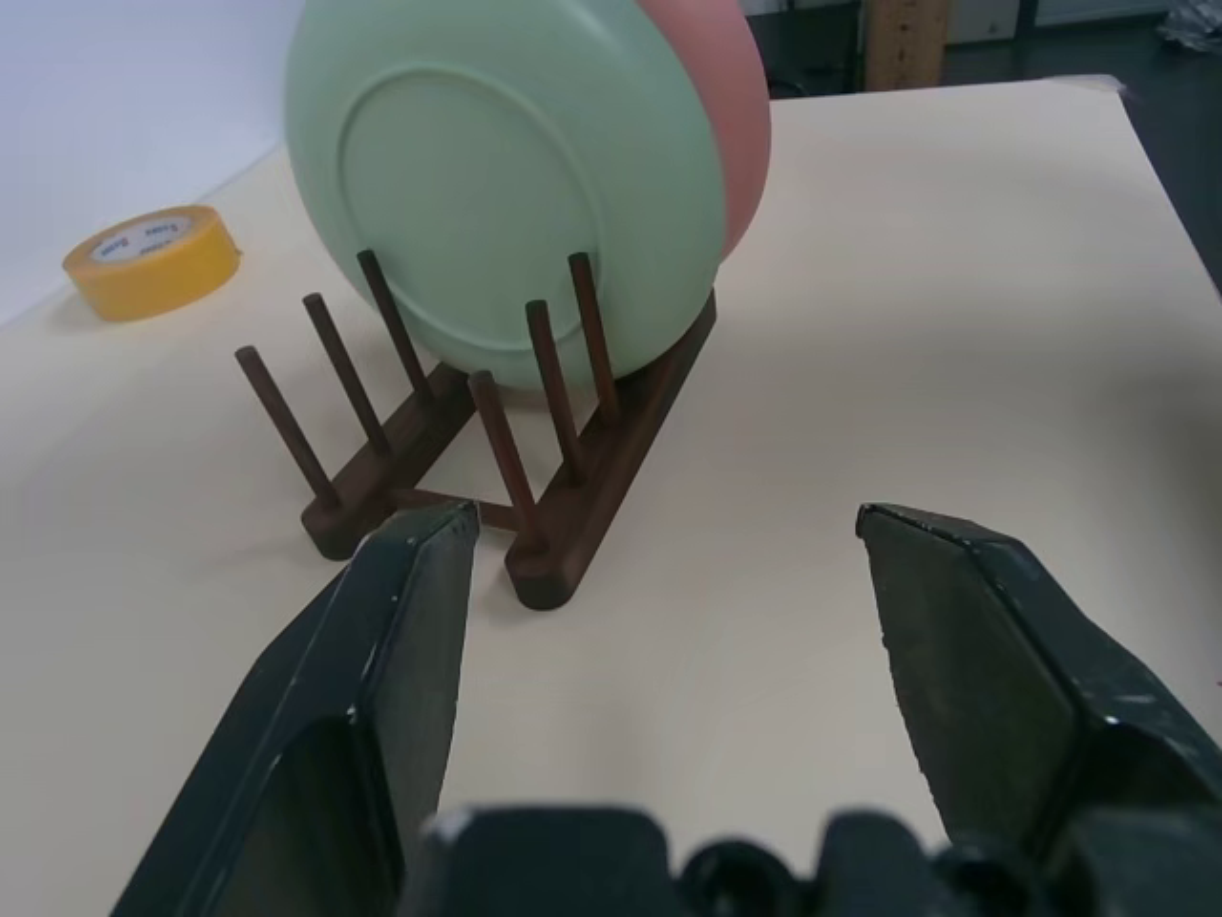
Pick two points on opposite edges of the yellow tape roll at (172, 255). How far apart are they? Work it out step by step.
Physical size ≈ 9.8 cm
Edge pixels: (81, 292), (230, 233)
Size in pixels = √((230 - 81)² + (292 - 233)²) = 160 px
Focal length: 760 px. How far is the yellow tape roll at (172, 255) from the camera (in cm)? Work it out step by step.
Distance from the camera = focal length · physical size / size in pixels = 760 · 9.8 / 160 = 46.6 cm
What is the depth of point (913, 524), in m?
0.090
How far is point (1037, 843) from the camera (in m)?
0.065
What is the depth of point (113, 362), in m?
0.447
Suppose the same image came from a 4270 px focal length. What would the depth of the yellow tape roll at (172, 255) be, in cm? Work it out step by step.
Distance from the camera = focal length · physical size / size in pixels = 4270 · 9.8 / 160 = 261.5 cm
